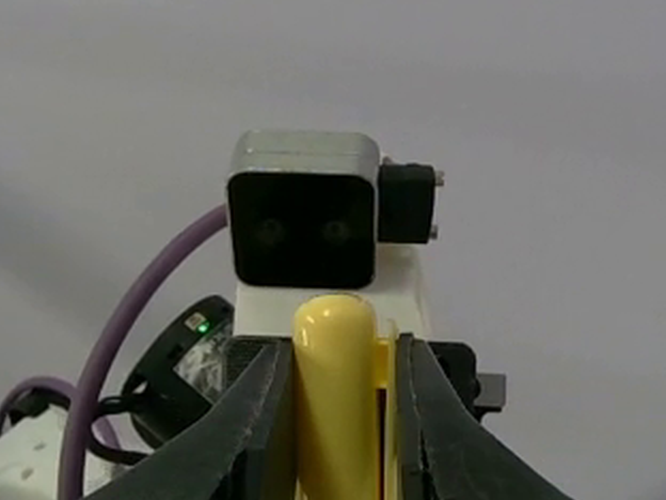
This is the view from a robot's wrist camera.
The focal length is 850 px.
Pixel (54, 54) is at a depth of 702 mm.
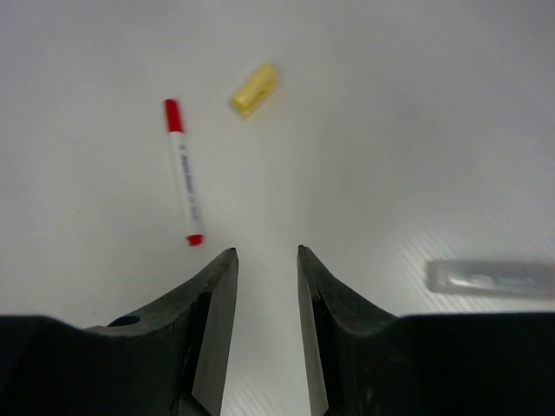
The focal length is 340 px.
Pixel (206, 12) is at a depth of 304 mm.
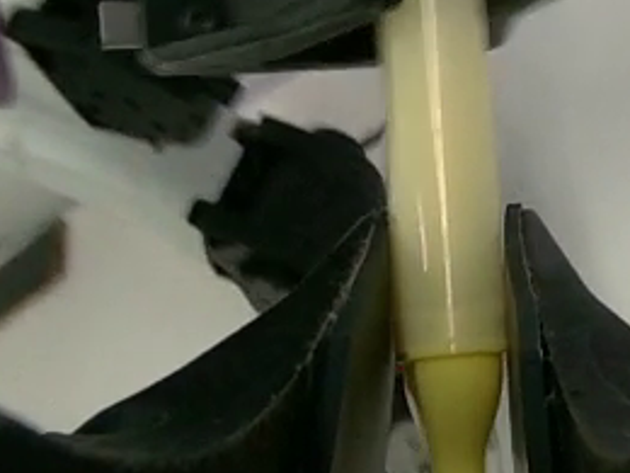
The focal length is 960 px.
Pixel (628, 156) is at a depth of 490 mm.
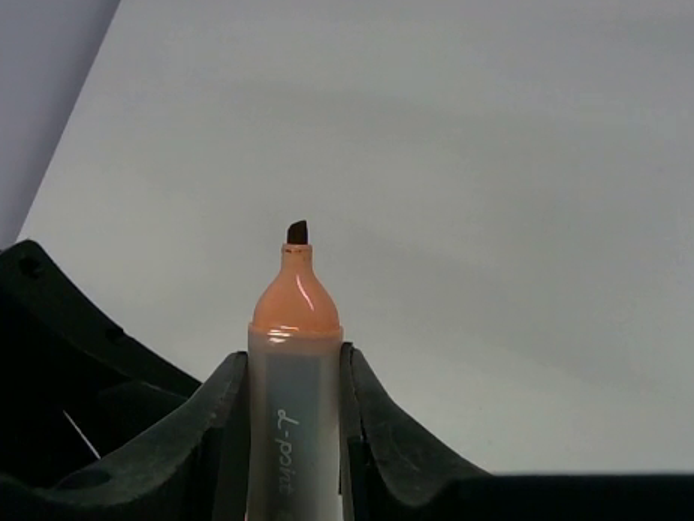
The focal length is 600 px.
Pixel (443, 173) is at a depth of 353 mm.
